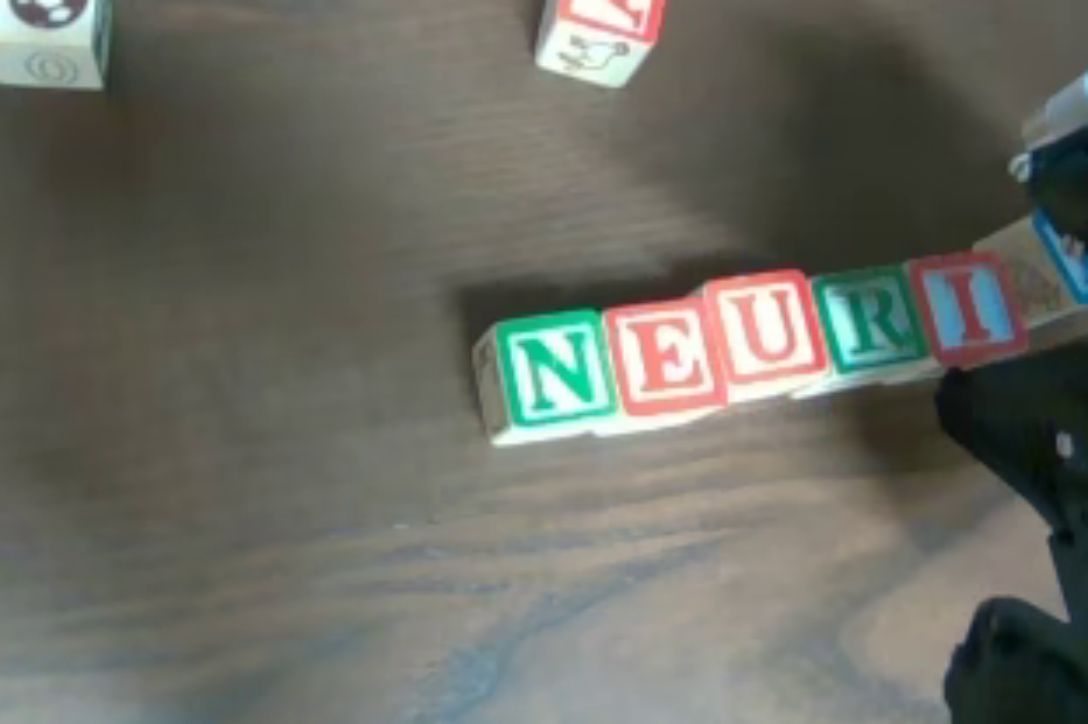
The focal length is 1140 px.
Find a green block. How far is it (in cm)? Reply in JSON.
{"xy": [869, 327], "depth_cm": 31.0}
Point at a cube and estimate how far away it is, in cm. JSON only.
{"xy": [47, 1], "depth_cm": 30.8}
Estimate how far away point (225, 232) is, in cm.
32.7
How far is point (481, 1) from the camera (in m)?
0.359
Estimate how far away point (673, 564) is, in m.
0.315
